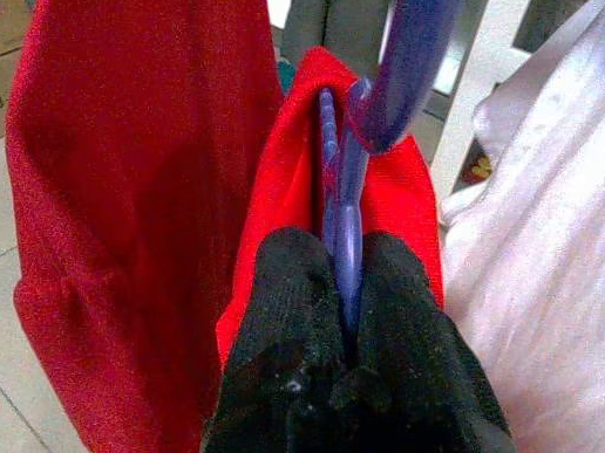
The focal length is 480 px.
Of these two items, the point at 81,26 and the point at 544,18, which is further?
the point at 544,18

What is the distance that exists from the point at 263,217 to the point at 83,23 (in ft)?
0.494

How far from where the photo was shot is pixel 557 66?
25.3 cm

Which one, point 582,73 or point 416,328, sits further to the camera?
point 582,73

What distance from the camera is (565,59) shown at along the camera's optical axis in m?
0.250

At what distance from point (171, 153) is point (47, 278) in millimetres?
103

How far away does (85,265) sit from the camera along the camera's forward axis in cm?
24.4

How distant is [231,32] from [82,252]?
0.172 metres

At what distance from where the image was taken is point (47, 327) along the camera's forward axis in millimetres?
257

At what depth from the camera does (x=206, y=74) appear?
30.3 centimetres

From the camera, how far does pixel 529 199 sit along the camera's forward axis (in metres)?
0.280

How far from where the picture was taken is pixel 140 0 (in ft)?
0.807

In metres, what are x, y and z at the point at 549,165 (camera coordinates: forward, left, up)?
(0.266, -0.140, 0.035)

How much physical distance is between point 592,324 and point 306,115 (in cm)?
21.9

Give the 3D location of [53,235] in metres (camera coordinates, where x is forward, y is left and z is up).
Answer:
(0.231, 0.122, -0.005)

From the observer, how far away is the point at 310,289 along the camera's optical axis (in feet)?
0.236
